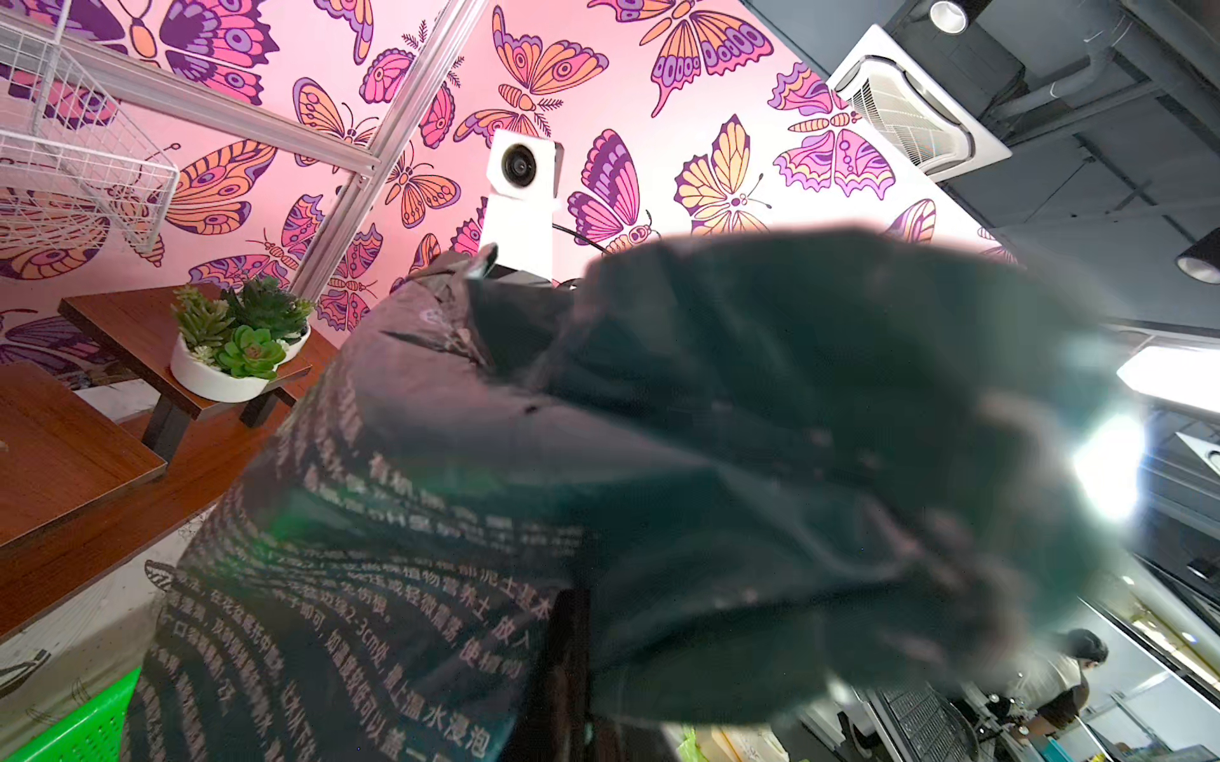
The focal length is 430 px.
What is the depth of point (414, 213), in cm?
75.8
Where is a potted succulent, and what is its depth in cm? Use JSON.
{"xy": [239, 334], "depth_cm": 39.5}
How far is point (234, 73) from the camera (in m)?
0.496
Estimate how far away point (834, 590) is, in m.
0.077
